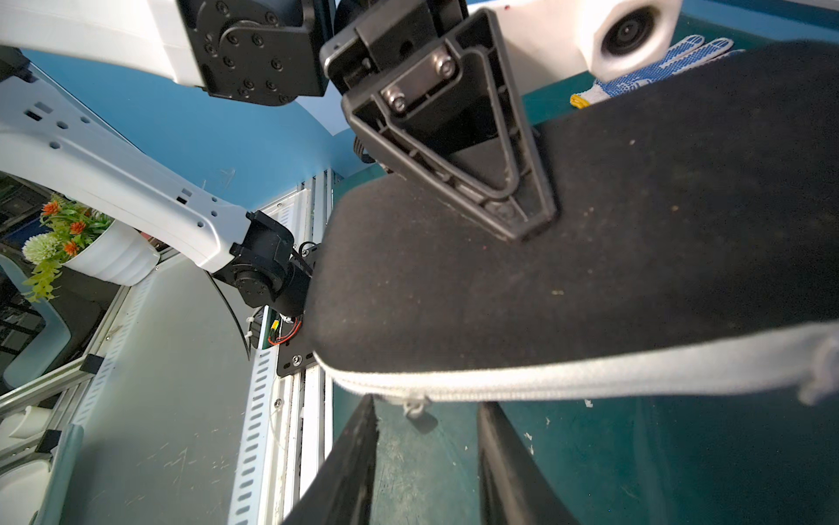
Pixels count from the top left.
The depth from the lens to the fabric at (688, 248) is 7 cm.
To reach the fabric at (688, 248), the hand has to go right.
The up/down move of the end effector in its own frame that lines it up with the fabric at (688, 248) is 6 cm up.
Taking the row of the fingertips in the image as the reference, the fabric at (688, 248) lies above it.
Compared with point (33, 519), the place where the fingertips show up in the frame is higher.
